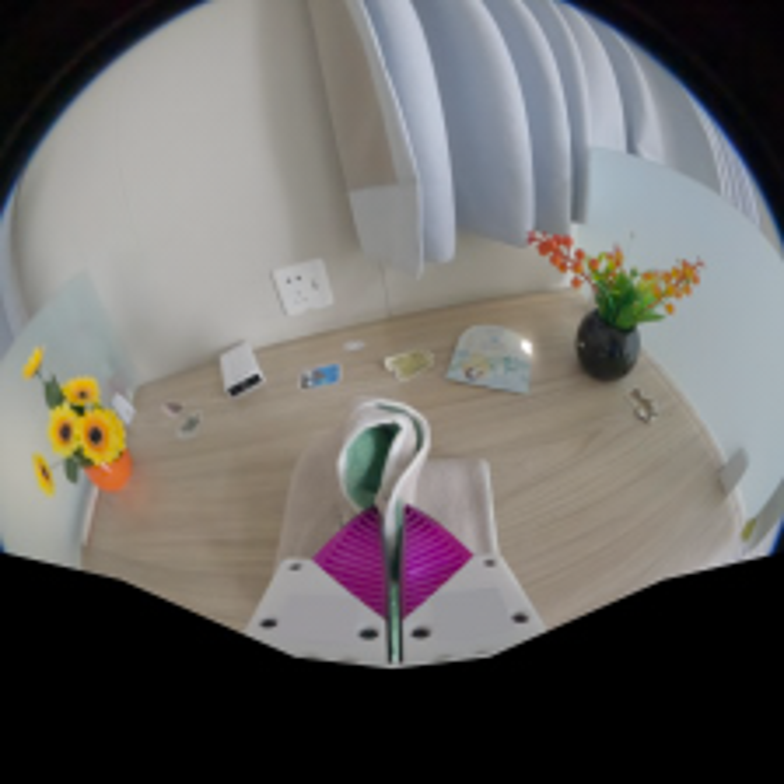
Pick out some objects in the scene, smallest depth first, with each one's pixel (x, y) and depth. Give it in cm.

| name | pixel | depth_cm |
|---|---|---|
| orange flower bouquet | [624, 299] | 29.5 |
| black vase | [607, 351] | 33.1 |
| light blue mouse pad | [498, 358] | 42.3 |
| blue card | [320, 376] | 45.4 |
| white electronic device | [239, 369] | 45.6 |
| white wall socket | [306, 285] | 47.6 |

